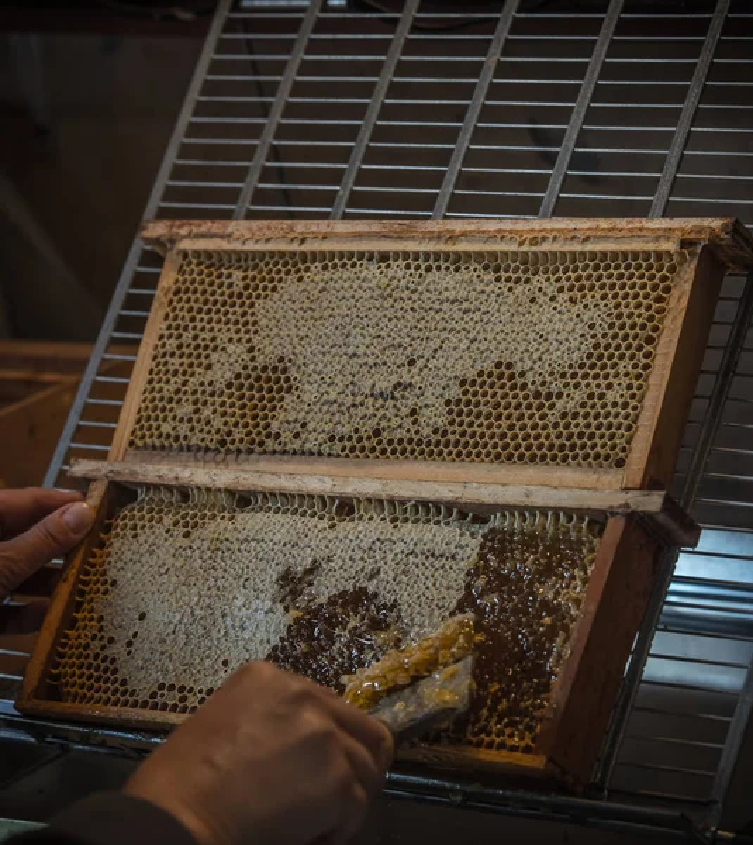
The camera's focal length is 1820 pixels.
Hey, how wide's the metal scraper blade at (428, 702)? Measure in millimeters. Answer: Roughly 36 mm.
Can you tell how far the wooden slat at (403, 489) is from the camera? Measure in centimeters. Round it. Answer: Roughly 139 cm.
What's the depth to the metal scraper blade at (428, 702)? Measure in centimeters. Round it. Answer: Roughly 127 cm.
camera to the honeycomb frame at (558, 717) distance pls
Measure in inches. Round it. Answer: Roughly 50 in.
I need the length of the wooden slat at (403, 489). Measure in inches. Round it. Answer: Roughly 19 in.
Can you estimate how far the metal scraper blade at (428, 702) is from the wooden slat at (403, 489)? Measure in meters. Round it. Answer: Roughly 0.19 m.
